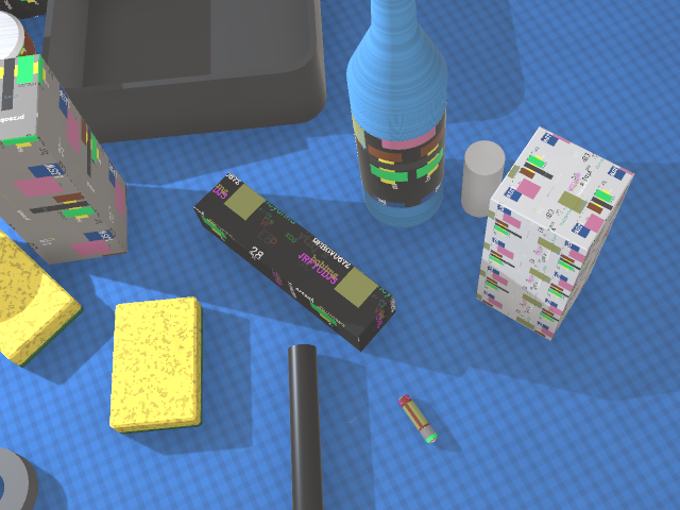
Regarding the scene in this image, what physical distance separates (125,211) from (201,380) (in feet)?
0.623

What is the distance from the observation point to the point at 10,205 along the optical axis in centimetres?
69.7

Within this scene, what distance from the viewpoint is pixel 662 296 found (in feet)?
2.394

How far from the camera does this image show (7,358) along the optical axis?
737 mm

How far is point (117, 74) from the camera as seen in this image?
0.883 metres

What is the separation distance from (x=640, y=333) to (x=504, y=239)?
0.624 ft

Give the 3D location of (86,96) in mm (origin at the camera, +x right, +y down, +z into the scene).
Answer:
(-232, -146, 781)

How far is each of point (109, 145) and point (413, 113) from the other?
370 millimetres

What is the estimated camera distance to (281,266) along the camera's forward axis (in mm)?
734

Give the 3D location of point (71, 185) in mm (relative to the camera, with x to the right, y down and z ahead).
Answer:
(-214, -55, 680)

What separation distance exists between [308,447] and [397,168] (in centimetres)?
23.8

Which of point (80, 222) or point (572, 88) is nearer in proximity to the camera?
point (80, 222)

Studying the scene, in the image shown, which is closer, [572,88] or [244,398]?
[244,398]

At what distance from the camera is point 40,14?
0.927m

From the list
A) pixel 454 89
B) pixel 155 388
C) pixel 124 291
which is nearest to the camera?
pixel 155 388

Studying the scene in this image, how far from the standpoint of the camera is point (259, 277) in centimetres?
77.4

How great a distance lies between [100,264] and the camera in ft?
2.611
